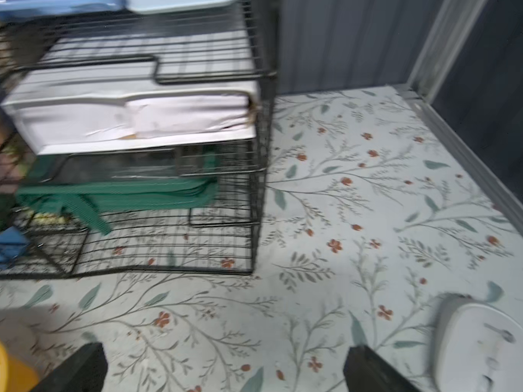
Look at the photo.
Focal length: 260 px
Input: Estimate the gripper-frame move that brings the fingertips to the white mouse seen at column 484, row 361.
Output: Right by 205mm, down by 105mm and forward by 73mm
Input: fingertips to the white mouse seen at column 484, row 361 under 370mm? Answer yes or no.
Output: Yes
